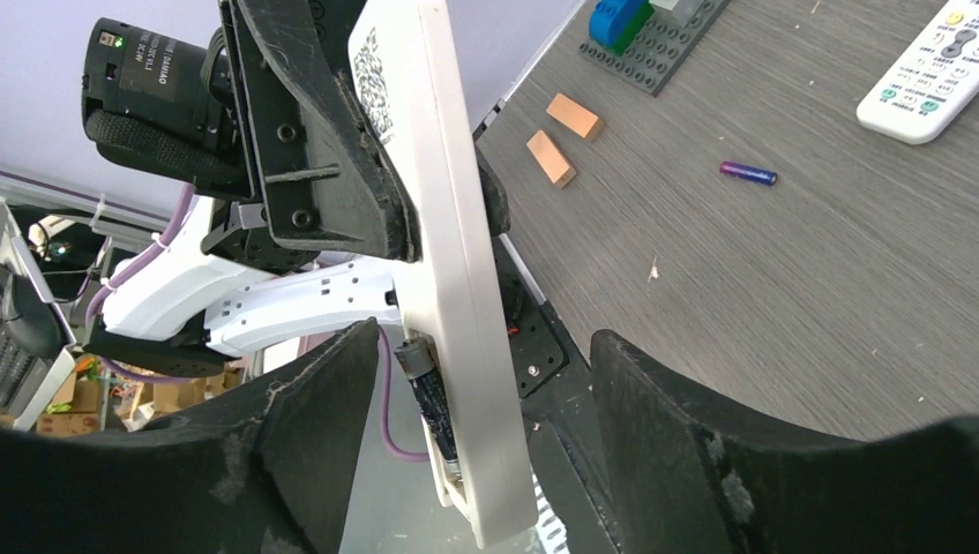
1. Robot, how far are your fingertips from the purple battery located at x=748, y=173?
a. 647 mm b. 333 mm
b
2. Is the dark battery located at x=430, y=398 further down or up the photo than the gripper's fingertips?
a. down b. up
a
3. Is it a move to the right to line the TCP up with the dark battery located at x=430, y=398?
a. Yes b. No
b
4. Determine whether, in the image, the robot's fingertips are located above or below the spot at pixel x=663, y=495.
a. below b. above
b
